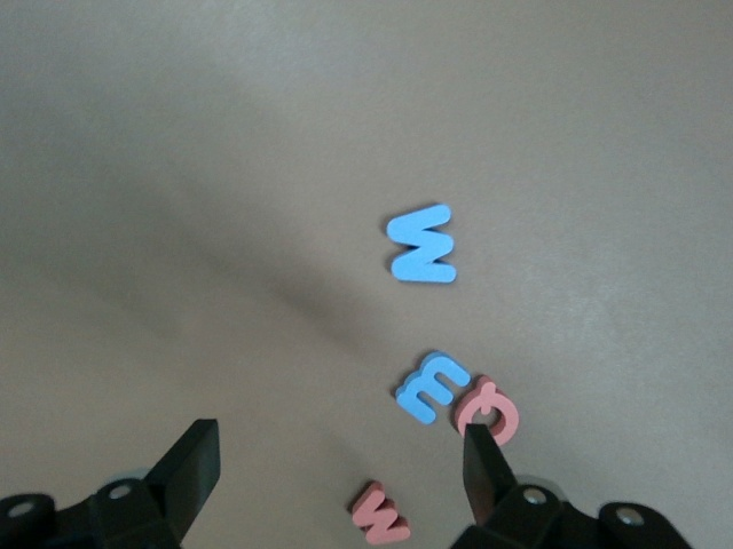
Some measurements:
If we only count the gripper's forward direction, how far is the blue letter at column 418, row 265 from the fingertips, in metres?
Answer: around 0.060 metres
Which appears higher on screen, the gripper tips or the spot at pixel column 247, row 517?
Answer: the gripper tips
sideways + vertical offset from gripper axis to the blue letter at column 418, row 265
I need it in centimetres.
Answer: right by 3.4 centimetres, then up by 6.4 centimetres
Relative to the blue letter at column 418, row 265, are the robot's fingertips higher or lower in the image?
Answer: lower
